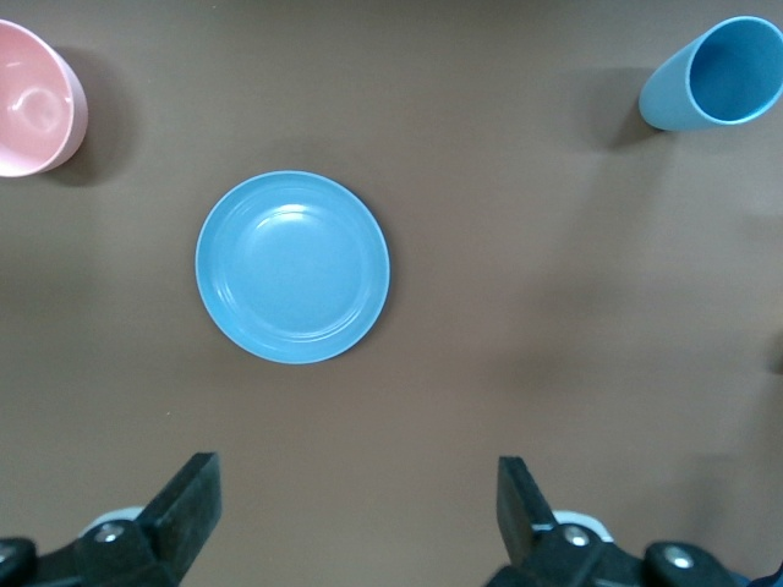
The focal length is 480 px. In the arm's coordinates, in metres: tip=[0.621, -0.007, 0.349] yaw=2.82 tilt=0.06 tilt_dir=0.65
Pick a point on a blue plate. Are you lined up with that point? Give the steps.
Blue plate: at (291, 253)
Spot straight below the gripper: (391, 297)
Error right in the image: about -0.105 m
Error up in the image: about 0.049 m
Image right, in the arm's axes = (cos(yaw), sin(yaw)) = (cos(2.82), sin(2.82)) = (-0.949, 0.316)
Image up, in the arm's axes = (-sin(yaw), cos(yaw)) = (-0.316, -0.949)
Move = error right * image right + error up * image up = -0.105 * (-0.949, 0.316) + 0.049 * (-0.316, -0.949) = (0.084, -0.080) m
New position = tip + move = (0.621, -0.007) + (0.084, -0.080) = (0.705, -0.087) m
Distance to move = sqrt(0.084^2 + (-0.080)^2) = 0.116 m
Lined up (within 0.02 m)? 0.116 >= 0.02, so no
